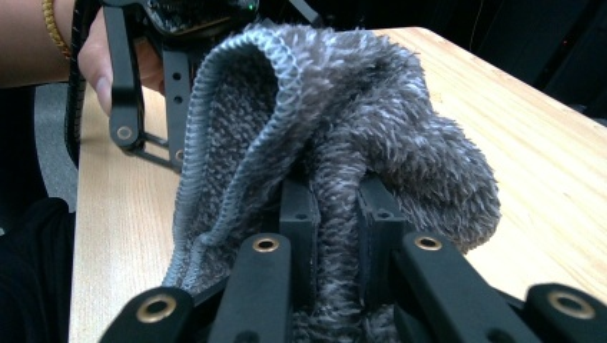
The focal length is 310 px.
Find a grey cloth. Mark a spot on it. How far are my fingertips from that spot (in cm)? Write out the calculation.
Where the fingertips would meet: at (327, 189), depth ~ 11.2 cm
Grey cloth: at (372, 135), depth ~ 8.9 cm
Ahead = object depth - fingertip depth = 8.9 - 11.2 = -2.3 cm
Right of the fingertips ~ 1.1 cm
Down from the fingertips ~ -1.7 cm
Straight-line distance = sqrt(ahead**2 + right**2 + down**2) = sqrt((-2.3)**2 + 1.1**2 + (-1.7)**2) = 3.1 cm
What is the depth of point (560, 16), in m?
1.105
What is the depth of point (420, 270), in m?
0.061
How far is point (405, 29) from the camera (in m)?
0.606
